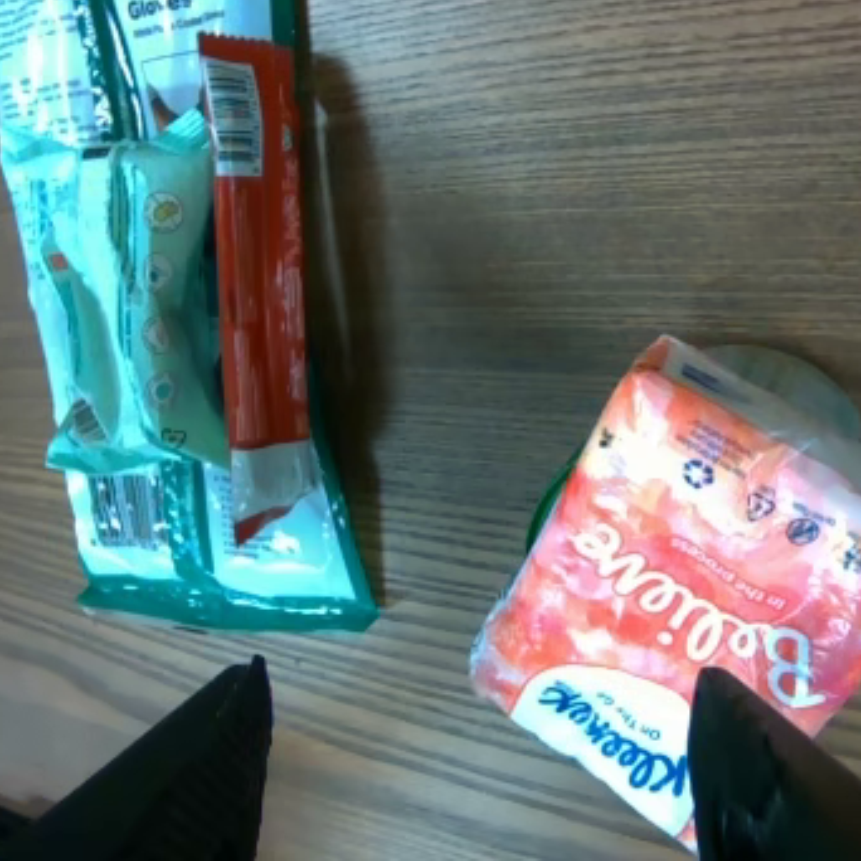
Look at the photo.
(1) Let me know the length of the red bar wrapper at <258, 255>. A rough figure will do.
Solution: 6 in
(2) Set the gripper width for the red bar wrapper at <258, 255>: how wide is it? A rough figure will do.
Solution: 1 in
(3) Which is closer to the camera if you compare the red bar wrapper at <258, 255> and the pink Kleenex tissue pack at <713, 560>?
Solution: The pink Kleenex tissue pack
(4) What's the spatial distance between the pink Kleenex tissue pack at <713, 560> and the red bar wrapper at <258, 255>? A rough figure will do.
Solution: 7 in
